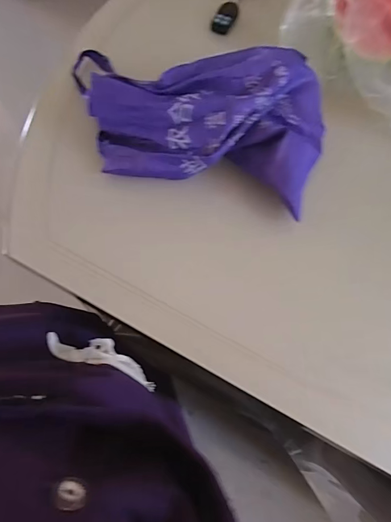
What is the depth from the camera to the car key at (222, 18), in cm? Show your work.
Edges: (233, 1), (216, 34)
Real size across the line of sight: about 5.7 cm
Size in pixels = sqrt((233 - 216)^2 + (34 - 1)^2) = 37 px
Focal length: about 330 px
Distance = focal length * real size / size in pixels = 330 * 5.7 / 37 = 50.8 cm
